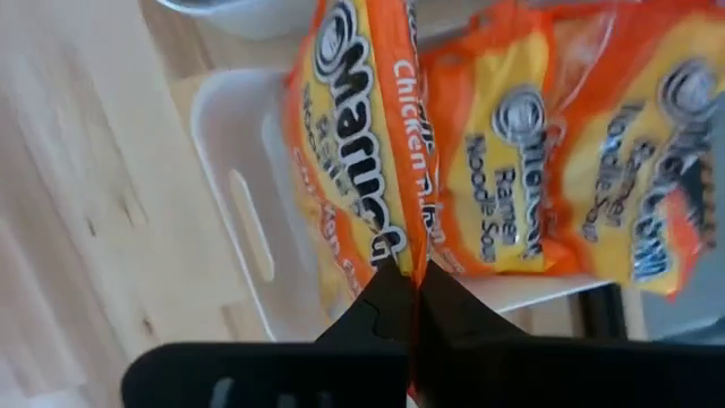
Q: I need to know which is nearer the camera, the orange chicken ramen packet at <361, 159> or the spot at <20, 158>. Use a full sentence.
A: Between the spot at <20, 158> and the orange chicken ramen packet at <361, 159>, the nearer to the camera turns out to be the orange chicken ramen packet at <361, 159>.
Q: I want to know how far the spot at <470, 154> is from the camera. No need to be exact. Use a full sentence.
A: In this image, the depth of the spot at <470, 154> is roughly 155mm.
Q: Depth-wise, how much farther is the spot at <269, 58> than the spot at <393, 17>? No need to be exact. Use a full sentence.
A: The spot at <269, 58> is more remote from the camera than the spot at <393, 17> by 136mm.
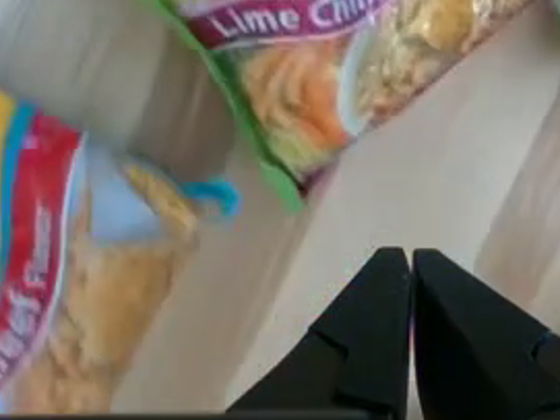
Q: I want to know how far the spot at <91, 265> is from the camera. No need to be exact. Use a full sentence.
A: In this image, the depth of the spot at <91, 265> is roughly 208mm.
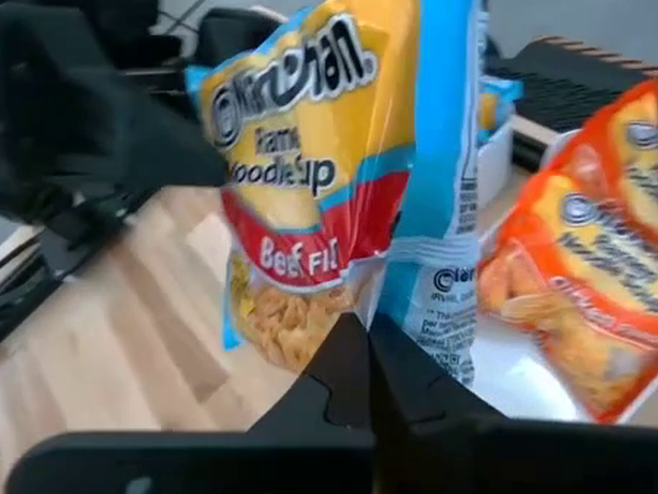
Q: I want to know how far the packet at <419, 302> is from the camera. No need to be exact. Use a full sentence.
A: In this image, the depth of the packet at <419, 302> is roughly 112mm.
